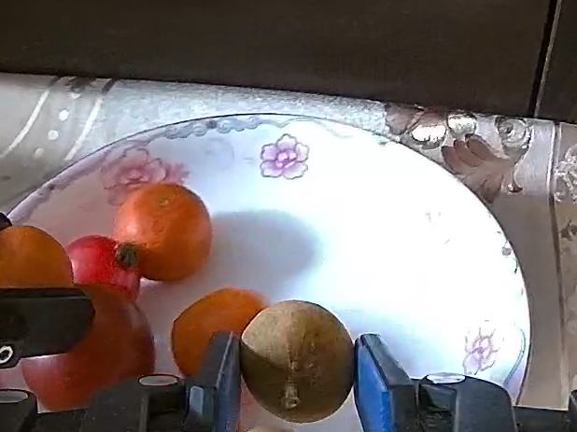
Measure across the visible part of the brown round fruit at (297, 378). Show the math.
Physical size ≈ 2.6 cm
Edge pixels: (297, 300), (297, 422)
Size in pixels = 422 − 300 = 122 px
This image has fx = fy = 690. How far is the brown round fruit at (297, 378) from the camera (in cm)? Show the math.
Distance from the camera = focal length × physical size ÷ size in pixels = 690 × 2.6 ÷ 122 = 14.7 cm
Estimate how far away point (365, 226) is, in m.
0.250
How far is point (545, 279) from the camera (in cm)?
24.1
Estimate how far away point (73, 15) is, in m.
0.308
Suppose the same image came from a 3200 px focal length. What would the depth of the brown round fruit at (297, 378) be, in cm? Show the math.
Distance from the camera = focal length × physical size ÷ size in pixels = 3200 × 2.6 ÷ 122 = 68.2 cm
